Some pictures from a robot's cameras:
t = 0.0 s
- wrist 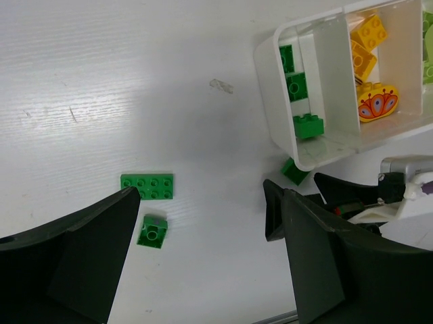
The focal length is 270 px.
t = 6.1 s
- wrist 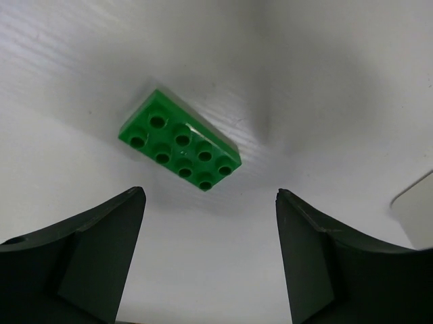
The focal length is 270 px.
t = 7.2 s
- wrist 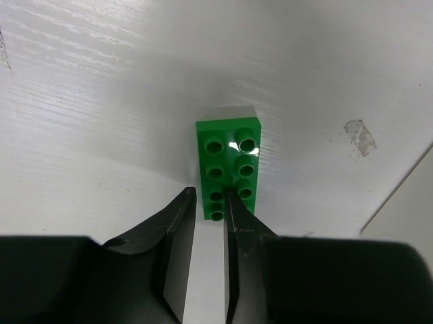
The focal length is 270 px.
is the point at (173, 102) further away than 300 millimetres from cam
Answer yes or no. no
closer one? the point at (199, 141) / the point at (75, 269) the point at (75, 269)
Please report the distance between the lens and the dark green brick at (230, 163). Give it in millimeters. approximately 138 millimetres
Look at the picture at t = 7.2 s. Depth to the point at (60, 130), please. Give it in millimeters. approximately 127 millimetres
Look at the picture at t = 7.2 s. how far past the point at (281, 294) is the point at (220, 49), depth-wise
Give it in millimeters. approximately 82 millimetres
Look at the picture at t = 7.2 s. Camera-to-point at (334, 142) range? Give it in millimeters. approximately 149 millimetres
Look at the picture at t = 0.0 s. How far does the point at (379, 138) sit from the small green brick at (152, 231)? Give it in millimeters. approximately 287 millimetres
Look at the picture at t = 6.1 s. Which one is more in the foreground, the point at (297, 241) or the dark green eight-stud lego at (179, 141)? the point at (297, 241)
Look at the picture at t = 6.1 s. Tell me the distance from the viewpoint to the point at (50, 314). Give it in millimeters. approximately 75 millimetres
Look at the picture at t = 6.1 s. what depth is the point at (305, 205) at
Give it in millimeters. approximately 113 millimetres
